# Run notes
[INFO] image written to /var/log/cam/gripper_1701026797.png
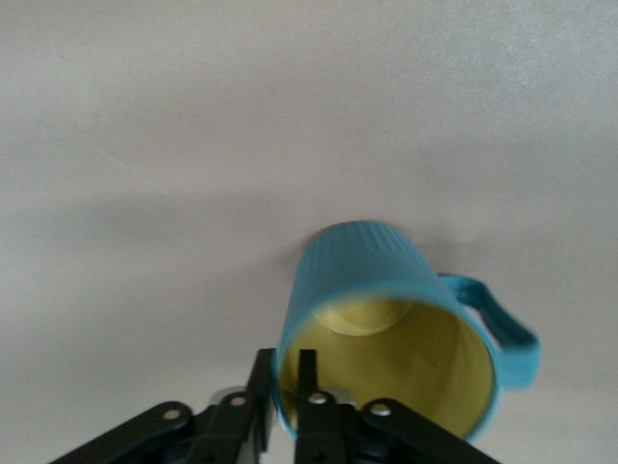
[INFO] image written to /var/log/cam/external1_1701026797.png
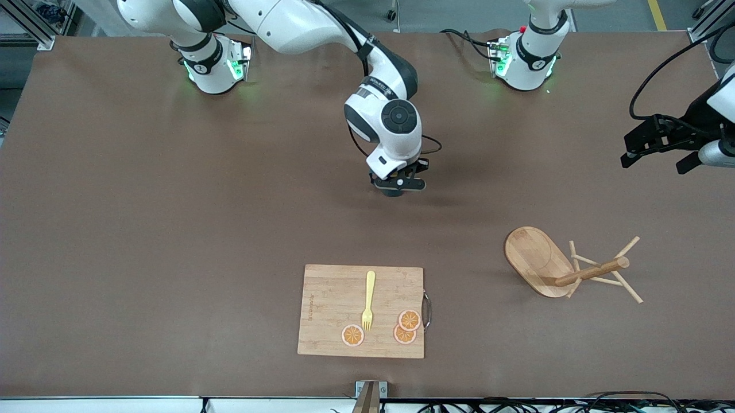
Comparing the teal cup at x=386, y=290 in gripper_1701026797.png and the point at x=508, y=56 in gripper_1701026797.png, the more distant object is the point at x=508, y=56 in gripper_1701026797.png.
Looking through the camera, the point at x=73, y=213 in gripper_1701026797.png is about 22.7 cm away.
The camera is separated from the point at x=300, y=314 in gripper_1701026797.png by 14.3 cm.
